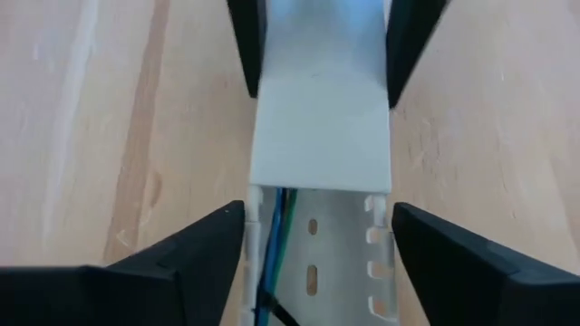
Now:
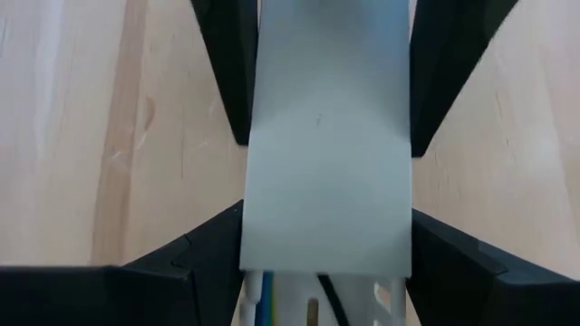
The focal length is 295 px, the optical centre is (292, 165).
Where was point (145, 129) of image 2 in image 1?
[151, 205]
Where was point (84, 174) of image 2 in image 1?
[89, 251]
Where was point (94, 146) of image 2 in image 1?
[101, 222]
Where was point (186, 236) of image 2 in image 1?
on the gripper
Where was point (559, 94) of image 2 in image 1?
[554, 166]
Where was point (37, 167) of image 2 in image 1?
[44, 244]
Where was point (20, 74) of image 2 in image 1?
[37, 152]
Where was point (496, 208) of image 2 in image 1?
hidden
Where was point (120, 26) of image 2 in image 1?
[133, 106]
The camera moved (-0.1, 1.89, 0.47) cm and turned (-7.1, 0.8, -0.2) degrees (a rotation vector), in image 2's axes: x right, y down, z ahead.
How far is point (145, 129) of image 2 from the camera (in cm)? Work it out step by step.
Match in image 1: (151, 205)
Lens distortion: small
With the camera's turn undone = (151, 205) rotated by (7.1, -0.8, 0.2) degrees = (147, 168)
Shift in y = 168 - 129 = 39 px
Pixels from centre = 168 - 165 = 3 px
Depth = (focal length * move down - pixels from centre * move ahead) / shift = (295 * 1.89 - 3 * 0.47) / 39 = (557.55 - 1.41) / 39 = 556.14 / 39 = 14.3 cm
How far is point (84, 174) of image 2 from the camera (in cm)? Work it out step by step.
Match in image 1: (89, 251)
Lens distortion: small
With the camera's turn undone = (89, 251) rotated by (7.1, -0.8, 0.2) degrees = (88, 212)
Shift in y = 212 - 174 = 38 px
Pixels from centre = 212 - 165 = 47 px
Depth = (focal length * move down - pixels from centre * move ahead) / shift = (295 * 1.89 - 47 * 0.47) / 38 = (557.55 - 22.09) / 38 = 535.46 / 38 = 14.1 cm
